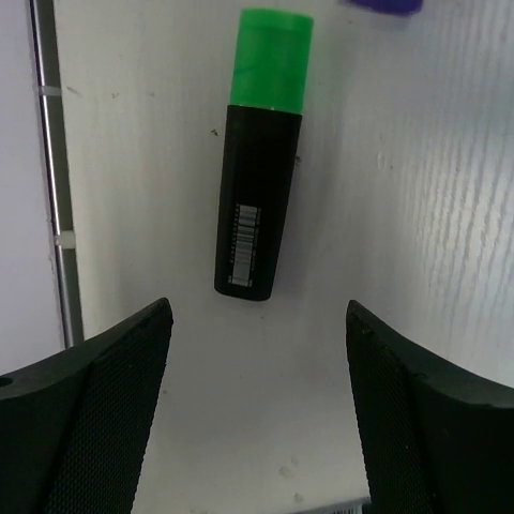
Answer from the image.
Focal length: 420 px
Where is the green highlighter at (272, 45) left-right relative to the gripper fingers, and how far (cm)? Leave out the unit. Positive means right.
0.5

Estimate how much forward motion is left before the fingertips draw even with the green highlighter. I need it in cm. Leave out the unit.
6.4

